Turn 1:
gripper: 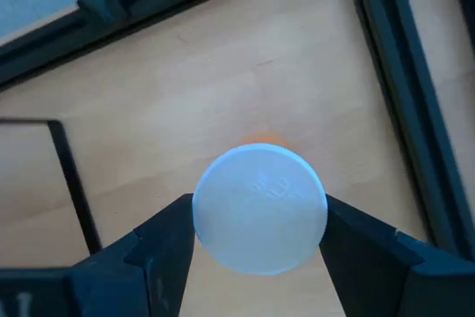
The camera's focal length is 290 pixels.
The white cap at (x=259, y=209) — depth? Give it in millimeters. It's 92 mm away.
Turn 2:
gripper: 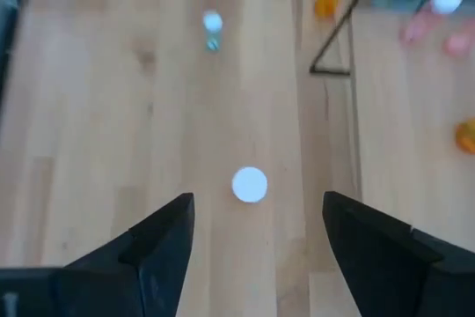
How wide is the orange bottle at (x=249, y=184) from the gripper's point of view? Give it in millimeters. That'd be about 45 mm.
